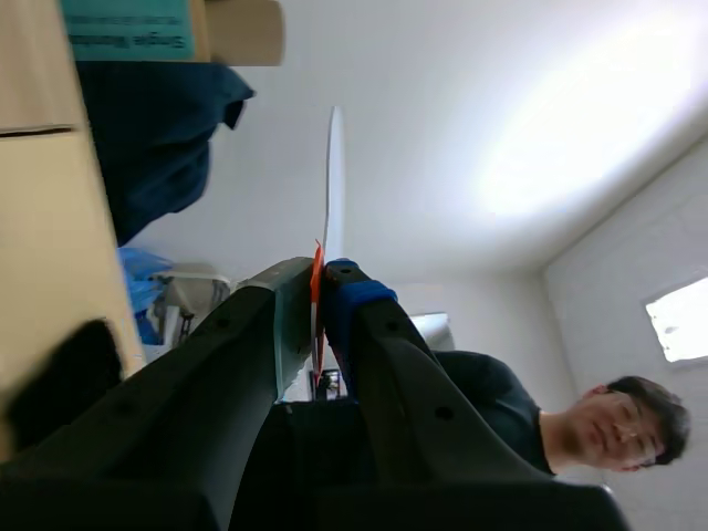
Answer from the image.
Is the spot at 72,295 more than 0.3 metres from where the picture was taken? Write 1 for yes and 0 for no.
=> 0
Is the spot at 422,227 more than 3 metres from where the picture was taken? Write 1 for yes and 0 for no.
=> 0
Is the spot at 298,54 more than 0.6 metres from where the picture was taken? Write 1 for yes and 0 for no.
=> 1
Is the spot at 558,284 more than 3.8 metres from where the picture was taken? Write 1 for yes and 0 for no.
=> 0
Is the spot at 624,38 more than 0.57 metres from where the picture was taken? Write 1 for yes and 0 for no.
=> 1
